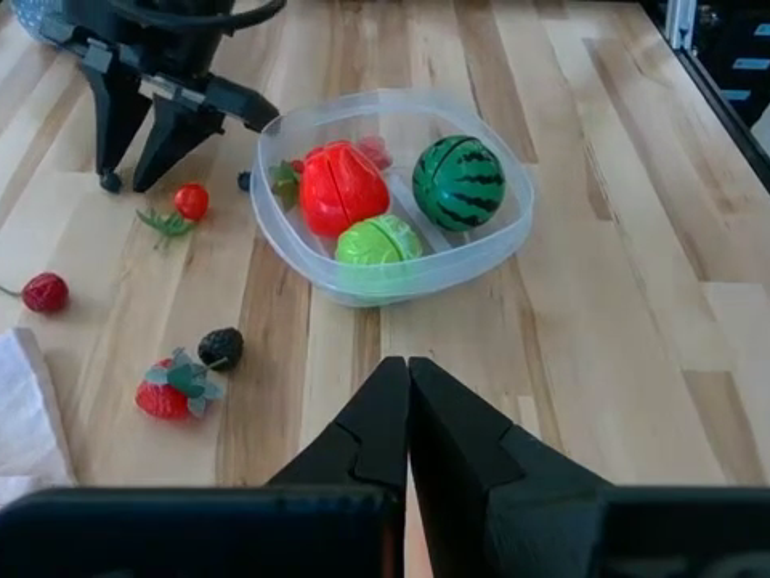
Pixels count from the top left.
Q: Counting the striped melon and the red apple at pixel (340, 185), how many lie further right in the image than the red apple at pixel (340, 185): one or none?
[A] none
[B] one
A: [B]
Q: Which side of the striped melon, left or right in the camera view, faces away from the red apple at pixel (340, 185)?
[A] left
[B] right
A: [B]
